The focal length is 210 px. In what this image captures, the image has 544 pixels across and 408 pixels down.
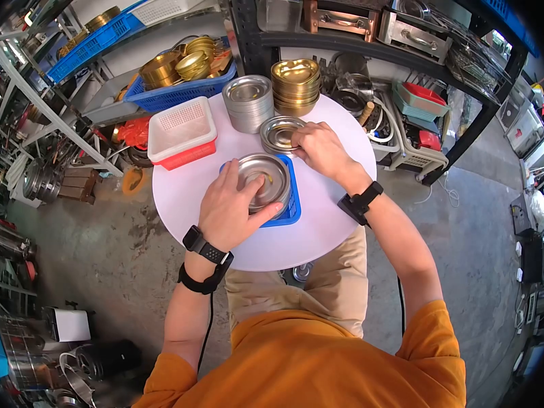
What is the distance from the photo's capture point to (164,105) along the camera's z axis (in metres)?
0.794

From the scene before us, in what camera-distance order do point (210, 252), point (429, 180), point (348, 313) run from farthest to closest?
point (429, 180)
point (348, 313)
point (210, 252)

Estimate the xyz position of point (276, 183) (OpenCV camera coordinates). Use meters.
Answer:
(0.008, -0.036, 0.373)

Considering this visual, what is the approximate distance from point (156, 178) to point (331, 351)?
545mm

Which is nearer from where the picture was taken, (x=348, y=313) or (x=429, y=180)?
(x=348, y=313)

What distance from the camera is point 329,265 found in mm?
573

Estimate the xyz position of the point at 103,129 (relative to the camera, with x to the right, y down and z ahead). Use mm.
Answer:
(-1233, -554, 1093)

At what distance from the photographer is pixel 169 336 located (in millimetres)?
287

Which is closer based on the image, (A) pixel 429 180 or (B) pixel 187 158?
(B) pixel 187 158

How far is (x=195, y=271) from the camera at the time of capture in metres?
0.280

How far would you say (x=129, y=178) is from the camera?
1.340 metres

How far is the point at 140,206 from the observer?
1278 mm

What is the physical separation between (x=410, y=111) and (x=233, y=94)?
916 millimetres

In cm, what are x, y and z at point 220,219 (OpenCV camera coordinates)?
(-7.4, 2.2, 29.2)

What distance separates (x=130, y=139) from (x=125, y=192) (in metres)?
0.423

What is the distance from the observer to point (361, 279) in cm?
50.1

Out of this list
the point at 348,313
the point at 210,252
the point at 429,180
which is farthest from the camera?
the point at 429,180

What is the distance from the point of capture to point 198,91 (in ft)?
2.423

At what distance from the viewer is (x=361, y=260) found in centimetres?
54.7

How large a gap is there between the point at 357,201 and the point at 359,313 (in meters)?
0.337

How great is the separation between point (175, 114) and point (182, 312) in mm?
500

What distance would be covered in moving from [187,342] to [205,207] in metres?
0.244
